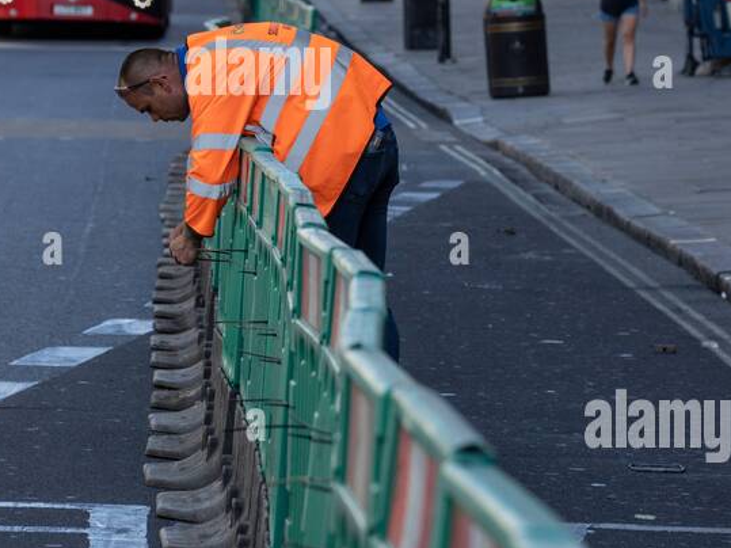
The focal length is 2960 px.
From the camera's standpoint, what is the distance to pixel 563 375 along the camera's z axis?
1137 centimetres

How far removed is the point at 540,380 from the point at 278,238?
3.27m

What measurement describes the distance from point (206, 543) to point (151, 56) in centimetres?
171

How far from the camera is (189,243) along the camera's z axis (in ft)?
29.5

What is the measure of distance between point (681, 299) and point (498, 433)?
3.52 metres

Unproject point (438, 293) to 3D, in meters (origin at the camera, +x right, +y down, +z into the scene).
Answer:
(0.34, 0.09, 13.70)

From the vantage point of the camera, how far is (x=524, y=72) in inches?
1012

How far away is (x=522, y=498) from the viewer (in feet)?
12.6

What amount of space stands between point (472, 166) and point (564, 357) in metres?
8.80

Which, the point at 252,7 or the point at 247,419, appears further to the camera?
the point at 252,7

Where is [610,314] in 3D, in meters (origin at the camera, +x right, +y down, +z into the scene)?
(1.07, 0.17, 13.06)

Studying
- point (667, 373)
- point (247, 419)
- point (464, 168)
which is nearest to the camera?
point (247, 419)

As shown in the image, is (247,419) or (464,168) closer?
(247,419)

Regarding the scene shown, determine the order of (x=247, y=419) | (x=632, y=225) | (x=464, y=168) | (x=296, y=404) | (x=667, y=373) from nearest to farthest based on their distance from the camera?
(x=296, y=404), (x=247, y=419), (x=667, y=373), (x=632, y=225), (x=464, y=168)

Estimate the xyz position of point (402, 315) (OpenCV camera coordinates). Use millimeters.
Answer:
(159, 179, 12927)

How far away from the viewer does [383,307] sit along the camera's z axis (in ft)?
19.5

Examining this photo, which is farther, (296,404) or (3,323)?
(3,323)

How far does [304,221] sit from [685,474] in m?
2.42

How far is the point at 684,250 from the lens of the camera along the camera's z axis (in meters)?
14.5

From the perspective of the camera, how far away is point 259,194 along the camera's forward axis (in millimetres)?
8930

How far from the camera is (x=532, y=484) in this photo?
920cm

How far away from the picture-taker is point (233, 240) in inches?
386

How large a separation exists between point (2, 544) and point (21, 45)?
3102 cm
